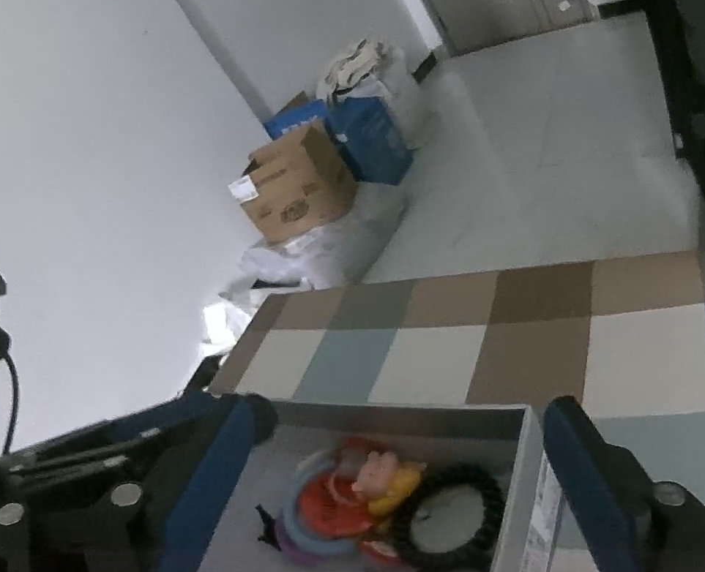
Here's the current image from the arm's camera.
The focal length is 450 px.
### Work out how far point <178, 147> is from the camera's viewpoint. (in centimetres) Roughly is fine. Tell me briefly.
Measured from the camera, point <178, 147> is 111 centimetres away.

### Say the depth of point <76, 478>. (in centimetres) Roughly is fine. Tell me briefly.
The distance from the camera to point <76, 478> is 10 centimetres.

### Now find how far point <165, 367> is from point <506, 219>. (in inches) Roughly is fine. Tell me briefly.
As the crow flies, point <506, 219> to point <165, 367> is 36 inches.

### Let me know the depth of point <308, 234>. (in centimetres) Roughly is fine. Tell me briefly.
In this image, the depth of point <308, 234> is roughly 118 centimetres.

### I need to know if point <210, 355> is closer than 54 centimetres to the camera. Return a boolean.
false

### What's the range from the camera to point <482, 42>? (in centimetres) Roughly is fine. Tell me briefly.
From the lens, point <482, 42> is about 212 centimetres away.

